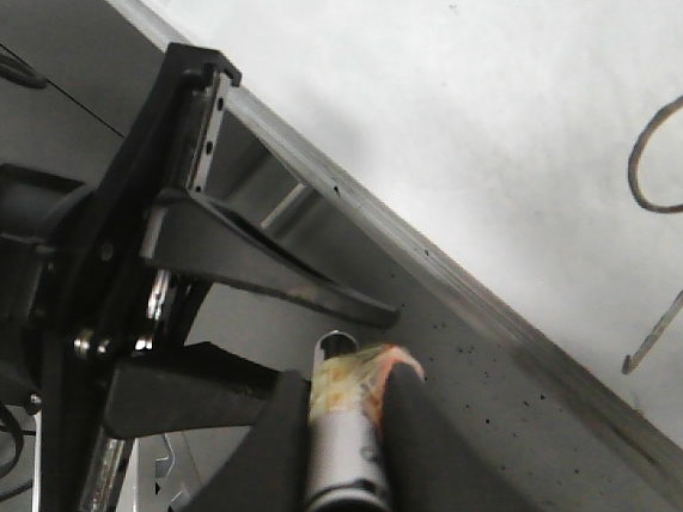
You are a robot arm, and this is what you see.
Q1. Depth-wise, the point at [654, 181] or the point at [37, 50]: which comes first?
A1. the point at [654, 181]

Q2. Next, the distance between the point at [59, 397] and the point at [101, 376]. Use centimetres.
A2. ~1.3 cm

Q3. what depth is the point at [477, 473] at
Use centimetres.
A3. ~7.6 cm

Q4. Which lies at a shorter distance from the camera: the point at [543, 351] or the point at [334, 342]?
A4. the point at [334, 342]

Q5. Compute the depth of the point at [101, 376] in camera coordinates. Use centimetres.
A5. ~17.1 cm

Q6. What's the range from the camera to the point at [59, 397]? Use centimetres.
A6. ~16.0 cm

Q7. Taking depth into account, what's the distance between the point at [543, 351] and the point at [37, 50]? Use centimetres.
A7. ~90.1 cm

